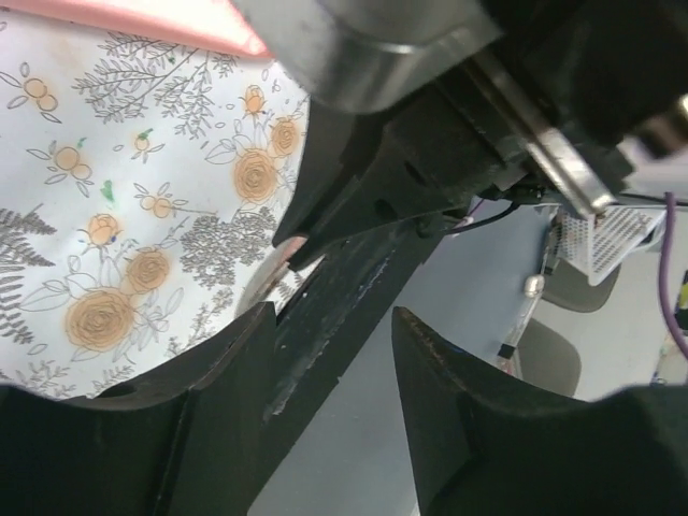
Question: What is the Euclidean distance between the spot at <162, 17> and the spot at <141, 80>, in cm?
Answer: ~3.8cm.

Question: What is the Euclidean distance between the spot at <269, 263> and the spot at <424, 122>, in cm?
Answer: ~10.2cm.

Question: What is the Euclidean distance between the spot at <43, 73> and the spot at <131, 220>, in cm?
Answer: ~8.9cm.

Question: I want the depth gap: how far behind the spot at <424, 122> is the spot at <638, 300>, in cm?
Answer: ~149.7cm.

